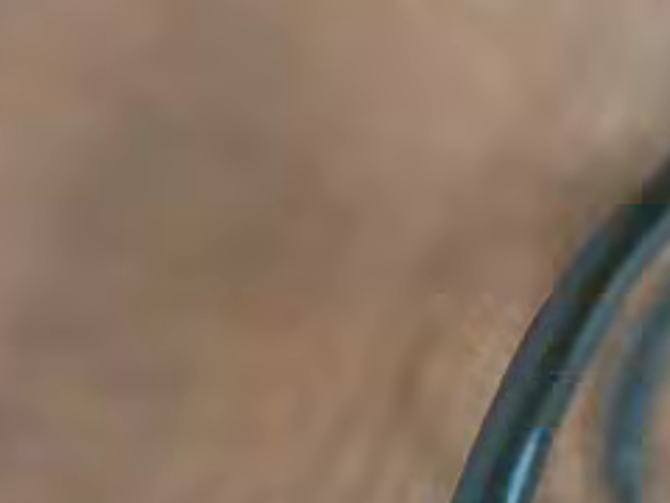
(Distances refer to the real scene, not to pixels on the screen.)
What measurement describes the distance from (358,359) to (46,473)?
6.8cm

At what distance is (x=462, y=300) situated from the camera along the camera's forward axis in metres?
0.175

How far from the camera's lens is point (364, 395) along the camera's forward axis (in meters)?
0.180

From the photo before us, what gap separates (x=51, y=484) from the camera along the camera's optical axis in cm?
19.1

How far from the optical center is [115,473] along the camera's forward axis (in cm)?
18.9

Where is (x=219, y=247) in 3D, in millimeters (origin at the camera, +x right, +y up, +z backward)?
(-22, 1, -182)

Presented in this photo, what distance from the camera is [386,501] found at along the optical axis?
0.181 m

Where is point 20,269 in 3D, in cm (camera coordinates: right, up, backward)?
(-6.1, -0.4, -18.9)

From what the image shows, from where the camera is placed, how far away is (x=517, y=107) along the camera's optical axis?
0.562ft

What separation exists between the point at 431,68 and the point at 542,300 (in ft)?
0.163

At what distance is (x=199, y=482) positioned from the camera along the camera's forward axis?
18.6 centimetres

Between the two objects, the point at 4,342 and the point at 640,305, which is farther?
the point at 4,342

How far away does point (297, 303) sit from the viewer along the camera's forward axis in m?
0.181

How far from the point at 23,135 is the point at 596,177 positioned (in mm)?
112

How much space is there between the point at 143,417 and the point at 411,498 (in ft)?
0.183

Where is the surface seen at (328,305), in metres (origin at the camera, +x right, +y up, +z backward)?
(-0.001, -0.011, -0.180)

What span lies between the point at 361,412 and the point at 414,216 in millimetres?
40

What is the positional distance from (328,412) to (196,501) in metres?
0.032

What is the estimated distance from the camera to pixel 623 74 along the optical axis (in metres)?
0.168
